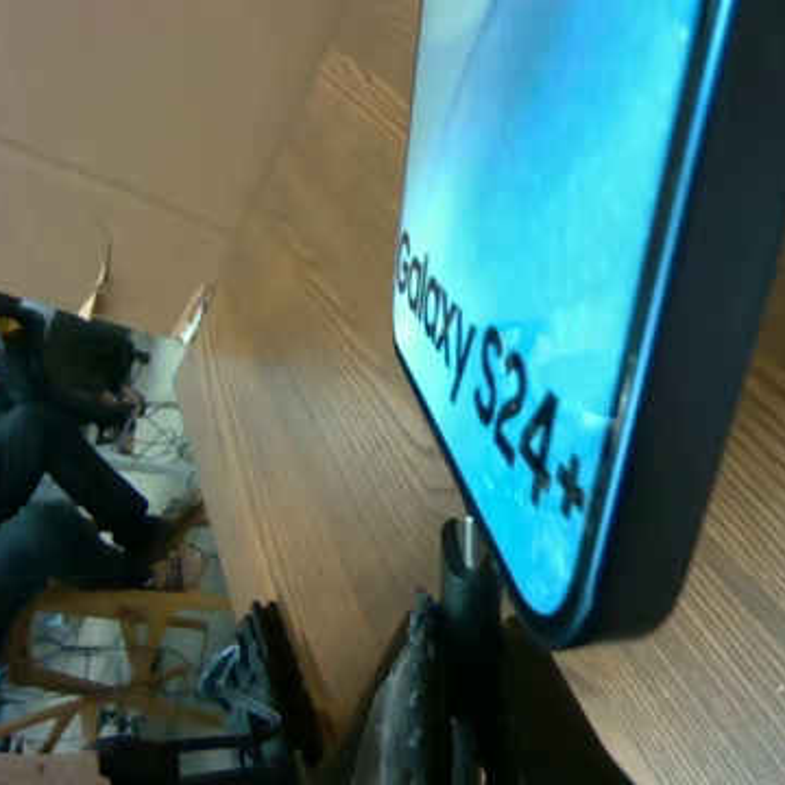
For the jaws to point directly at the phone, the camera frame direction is up.
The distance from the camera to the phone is 6 centimetres.
